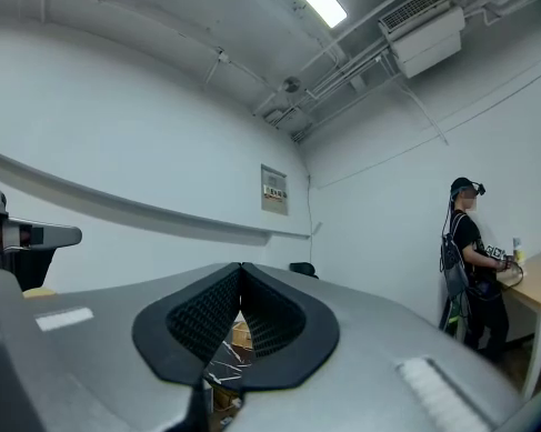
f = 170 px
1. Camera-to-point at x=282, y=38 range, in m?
About 1.20 meters.
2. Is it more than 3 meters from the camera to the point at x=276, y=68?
no
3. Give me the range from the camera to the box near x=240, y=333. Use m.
Depth: 0.77 meters.
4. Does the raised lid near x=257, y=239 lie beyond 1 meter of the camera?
I don't see any raised lid in this image.
